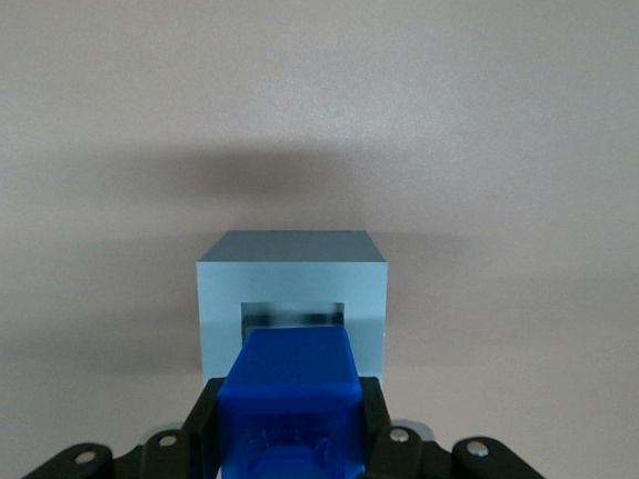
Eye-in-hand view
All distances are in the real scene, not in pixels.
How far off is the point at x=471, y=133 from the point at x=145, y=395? I'd say 28.0 cm.
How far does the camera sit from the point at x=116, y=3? Estimated at 25.1 cm.
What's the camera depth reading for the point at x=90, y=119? Somewhere near 26.2 cm.
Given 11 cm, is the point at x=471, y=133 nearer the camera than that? No
